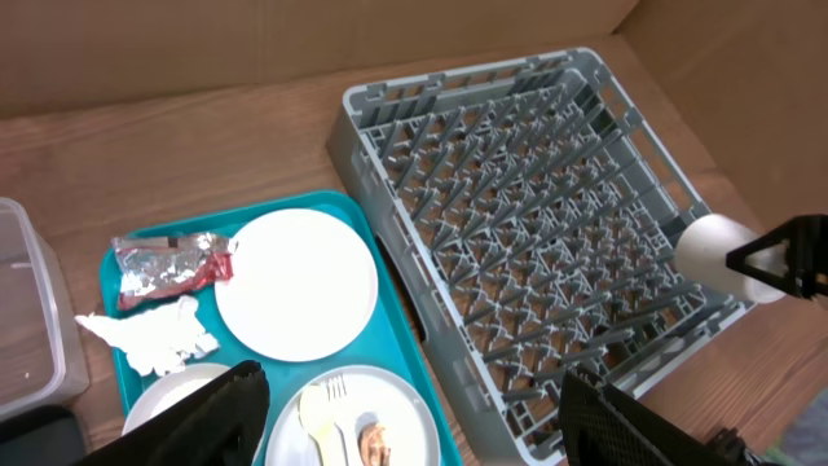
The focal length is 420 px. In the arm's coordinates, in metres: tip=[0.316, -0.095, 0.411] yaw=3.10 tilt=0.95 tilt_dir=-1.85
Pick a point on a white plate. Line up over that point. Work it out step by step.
White plate: at (298, 297)
Going straight down, the gripper lands at: (292, 424)
Error right in the image ≈ -0.012 m
Error up in the image ≈ 0.141 m
Image right, in the arm's axes = (cos(yaw), sin(yaw)) = (cos(3.10), sin(3.10)) = (-0.999, 0.042)
Image up, in the arm's axes = (-sin(yaw), cos(yaw)) = (-0.042, -0.999)
Move = error right × image right + error up × image up = -0.012 × (-0.999, 0.042) + 0.141 × (-0.042, -0.999) = (0.006, -0.141) m
Target = tip + move = (0.316, -0.095) + (0.006, -0.141) = (0.322, -0.236) m
Length of the move = √(0.006² + (-0.141)²) = 0.141 m
Already lined up (within 0.02 m)? 0.141 ≥ 0.02, so no
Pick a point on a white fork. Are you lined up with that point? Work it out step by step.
White fork: at (338, 394)
Going straight down, the gripper lands at: (292, 424)
Error right in the image ≈ 0.046 m
Error up in the image ≈ 0.033 m
Image right, in the arm's axes = (cos(yaw), sin(yaw)) = (cos(3.10), sin(3.10)) = (-0.999, 0.042)
Image up, in the arm's axes = (-sin(yaw), cos(yaw)) = (-0.042, -0.999)
Move = error right × image right + error up × image up = 0.046 × (-0.999, 0.042) + 0.033 × (-0.042, -0.999) = (-0.047, -0.031) m
Target = tip + move = (0.316, -0.095) + (-0.047, -0.031) = (0.269, -0.126) m
Length of the move = √((-0.047)² + (-0.031)²) = 0.056 m
Lined up (within 0.02 m)? 0.056 ≥ 0.02, so no
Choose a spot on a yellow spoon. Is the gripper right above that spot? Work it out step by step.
Yellow spoon: at (317, 414)
Going straight down, the gripper lands at: (292, 424)
Error right in the image ≈ 0.025 m
Error up in the image ≈ 0.010 m
Image right, in the arm's axes = (cos(yaw), sin(yaw)) = (cos(3.10), sin(3.10)) = (-0.999, 0.042)
Image up, in the arm's axes = (-sin(yaw), cos(yaw)) = (-0.042, -0.999)
Move = error right × image right + error up × image up = 0.025 × (-0.999, 0.042) + 0.010 × (-0.042, -0.999) = (-0.025, -0.009) m
Target = tip + move = (0.316, -0.095) + (-0.025, -0.009) = (0.291, -0.104) m
Length of the move = √((-0.025)² + (-0.009)²) = 0.027 m
Lined up (within 0.02 m)? 0.027 ≥ 0.02, so no
